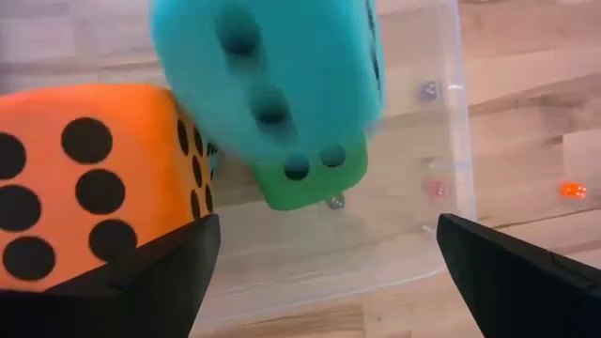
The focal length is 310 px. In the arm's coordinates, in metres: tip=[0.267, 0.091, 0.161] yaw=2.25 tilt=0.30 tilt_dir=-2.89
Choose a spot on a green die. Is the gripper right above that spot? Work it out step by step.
Green die: pixel (305, 174)
Going straight down, the gripper lands at: (300, 189)
Offset right in the picture ≈ 0.003 m
Offset up in the picture ≈ 0.010 m
Picture right, in the arm's axes = (cos(yaw), sin(yaw)) = (cos(2.25), sin(2.25)) = (-0.628, 0.778)
Picture up, in the arm's axes = (-sin(yaw), cos(yaw)) = (-0.778, -0.628)
Move = offset right * picture right + offset up * picture up = 0.003 * (-0.628, 0.778) + 0.010 * (-0.778, -0.628) = (-0.010, -0.004) m
Goal = tip + move = (0.267, 0.091) + (-0.010, -0.004) = (0.257, 0.087) m
Length of the move = sqrt((-0.010)^2 + (-0.004)^2) = 0.011 m
Lined up (within 0.02 m)? 0.011 < 0.02, so yes
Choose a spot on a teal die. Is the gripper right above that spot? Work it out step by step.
Teal die: pixel (272, 76)
Going straight down, the gripper lands at: (300, 189)
Offset right in the picture ≈ -0.020 m
Offset up in the picture ≈ 0.051 m
Picture right, in the arm's axes = (cos(yaw), sin(yaw)) = (cos(2.25), sin(2.25)) = (-0.628, 0.778)
Picture up, in the arm's axes = (-sin(yaw), cos(yaw)) = (-0.778, -0.628)
Move = offset right * picture right + offset up * picture up = -0.020 * (-0.628, 0.778) + 0.051 * (-0.778, -0.628) = (-0.027, -0.048) m
Goal = tip + move = (0.267, 0.091) + (-0.027, -0.048) = (0.240, 0.043) m
Length of the move = sqrt((-0.027)^2 + (-0.048)^2) = 0.055 m
Lined up (within 0.02 m)? 0.055 >= 0.02, so no
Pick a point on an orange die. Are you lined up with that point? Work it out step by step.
Orange die: pixel (84, 188)
Going straight down, the gripper lands at: (300, 189)
Offset right in the picture ≈ -0.088 m
Offset up in the picture ≈ 0.013 m
Picture right, in the arm's axes = (cos(yaw), sin(yaw)) = (cos(2.25), sin(2.25)) = (-0.628, 0.778)
Picture up, in the arm's axes = (-sin(yaw), cos(yaw)) = (-0.778, -0.628)
Move = offset right * picture right + offset up * picture up = -0.088 * (-0.628, 0.778) + 0.013 * (-0.778, -0.628) = (0.045, -0.077) m
Goal = tip + move = (0.267, 0.091) + (0.045, -0.077) = (0.312, 0.014) m
Length of the move = sqrt(0.045^2 + (-0.077)^2) = 0.089 m
Lined up (within 0.02 m)? 0.089 >= 0.02, so no
